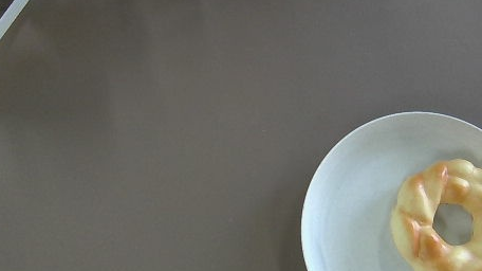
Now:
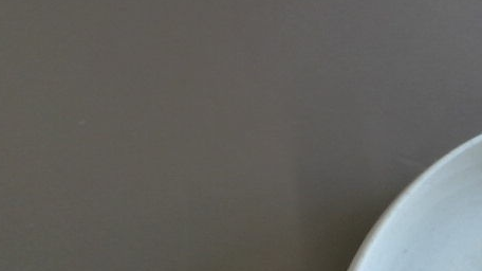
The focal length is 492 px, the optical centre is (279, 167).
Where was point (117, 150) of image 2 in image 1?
[238, 155]
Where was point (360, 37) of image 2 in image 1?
[327, 97]
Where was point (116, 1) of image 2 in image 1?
[228, 98]
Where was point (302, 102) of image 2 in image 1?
[307, 126]
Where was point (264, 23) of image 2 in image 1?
[287, 97]
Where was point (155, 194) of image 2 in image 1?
[255, 170]
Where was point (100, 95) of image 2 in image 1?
[228, 135]
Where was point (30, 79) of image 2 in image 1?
[199, 133]
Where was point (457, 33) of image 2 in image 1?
[366, 89]
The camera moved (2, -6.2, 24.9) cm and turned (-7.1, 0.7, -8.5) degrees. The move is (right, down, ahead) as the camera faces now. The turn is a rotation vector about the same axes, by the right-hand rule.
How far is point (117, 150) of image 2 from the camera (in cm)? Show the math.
Match in image 1: (238, 155)
Lens distortion: small
With the camera's turn undone = (238, 155) rotated by (7.1, -0.7, 8.5) degrees = (238, 87)
Shift in x = 238 − 117 = 121 px
Pixels from centre = 238 − 279 = -41 px
Depth = (focal length × move right − pixels from centre × move ahead) / shift = (492 × 2 − (-41) × 24.9) / 121 = (984 − (-1020.9)) / 121 = 2004.9 / 121 = 16.6 cm
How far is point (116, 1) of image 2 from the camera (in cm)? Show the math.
Match in image 1: (228, 98)
Lens distortion: small
With the camera's turn undone = (228, 98) rotated by (7.1, -0.7, 8.5) degrees = (236, 27)
Shift in x = 236 − 116 = 120 px
Pixels from centre = 236 − 279 = -43 px
Depth = (focal length × move right − pixels from centre × move ahead) / shift = (492 × 2 − (-43) × 24.9) / 120 = (984 − (-1070.7)) / 120 = 2054.7 / 120 = 17.1 cm
